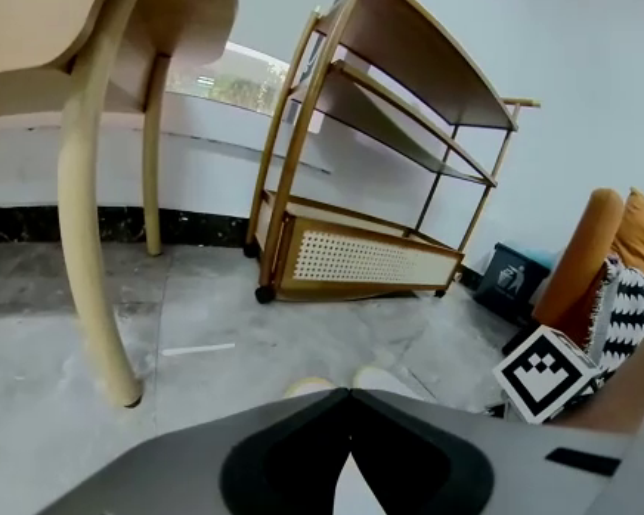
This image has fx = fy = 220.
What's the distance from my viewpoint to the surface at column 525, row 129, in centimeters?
The camera sees the surface at column 525, row 129 at a depth of 86.1 centimeters.

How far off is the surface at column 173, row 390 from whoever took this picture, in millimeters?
The surface at column 173, row 390 sits 227 millimeters from the camera.

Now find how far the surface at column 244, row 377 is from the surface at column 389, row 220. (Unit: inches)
The surface at column 389, row 220 and the surface at column 244, row 377 are 31.3 inches apart.

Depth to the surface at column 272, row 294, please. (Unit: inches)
The surface at column 272, row 294 sits 17.8 inches from the camera.

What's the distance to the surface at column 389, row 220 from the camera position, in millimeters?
In this image, the depth of the surface at column 389, row 220 is roughly 897 millimeters.

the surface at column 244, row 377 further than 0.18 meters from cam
yep

